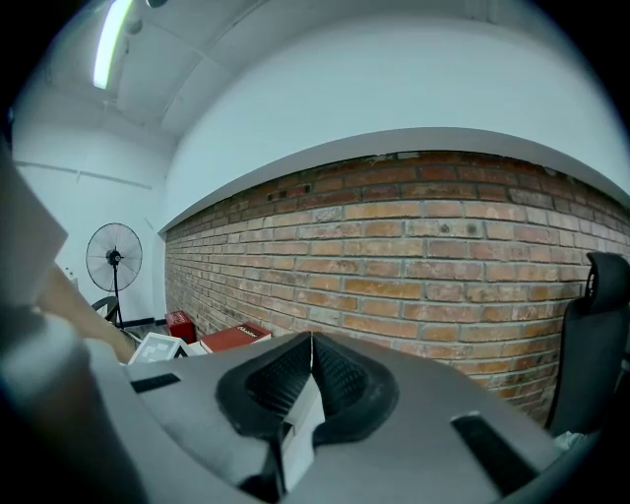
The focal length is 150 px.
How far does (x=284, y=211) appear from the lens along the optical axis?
0.580 meters

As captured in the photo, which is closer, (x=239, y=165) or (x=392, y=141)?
(x=392, y=141)

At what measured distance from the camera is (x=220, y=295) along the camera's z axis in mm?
767

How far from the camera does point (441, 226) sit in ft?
1.092

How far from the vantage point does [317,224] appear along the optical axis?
509mm

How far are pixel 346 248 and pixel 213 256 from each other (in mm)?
835

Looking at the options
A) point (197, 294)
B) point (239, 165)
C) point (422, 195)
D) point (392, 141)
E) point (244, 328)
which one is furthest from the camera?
point (197, 294)

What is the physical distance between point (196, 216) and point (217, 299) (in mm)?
749

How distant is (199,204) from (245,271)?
22.61 inches

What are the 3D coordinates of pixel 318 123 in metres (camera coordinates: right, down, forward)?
(0.009, -0.391, 0.363)

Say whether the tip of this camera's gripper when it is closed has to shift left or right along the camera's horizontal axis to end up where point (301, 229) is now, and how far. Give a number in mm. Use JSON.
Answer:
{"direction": "left", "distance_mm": 43}

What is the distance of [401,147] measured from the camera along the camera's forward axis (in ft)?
1.079

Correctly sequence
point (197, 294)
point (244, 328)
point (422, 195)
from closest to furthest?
point (422, 195) < point (244, 328) < point (197, 294)

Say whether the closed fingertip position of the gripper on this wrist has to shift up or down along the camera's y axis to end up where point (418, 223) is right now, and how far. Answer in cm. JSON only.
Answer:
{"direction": "up", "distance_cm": 13.6}

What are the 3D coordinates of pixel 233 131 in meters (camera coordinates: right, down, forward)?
(-0.435, -0.651, 0.600)

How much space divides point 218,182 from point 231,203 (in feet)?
0.568

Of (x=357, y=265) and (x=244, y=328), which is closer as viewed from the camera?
(x=357, y=265)

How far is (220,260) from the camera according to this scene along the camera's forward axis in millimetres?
783

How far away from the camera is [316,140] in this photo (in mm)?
365

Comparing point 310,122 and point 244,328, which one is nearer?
point 310,122

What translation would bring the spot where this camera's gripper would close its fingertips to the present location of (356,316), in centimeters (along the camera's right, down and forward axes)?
(13.4, 14.1, 32.2)

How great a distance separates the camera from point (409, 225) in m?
0.374

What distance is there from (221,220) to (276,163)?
57.1 cm

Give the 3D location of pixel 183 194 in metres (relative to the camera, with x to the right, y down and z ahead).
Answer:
(-1.043, -0.469, 0.902)

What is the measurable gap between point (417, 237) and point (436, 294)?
0.543 ft

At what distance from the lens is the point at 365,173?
0.437 meters

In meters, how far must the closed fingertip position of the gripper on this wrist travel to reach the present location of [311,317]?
0.428
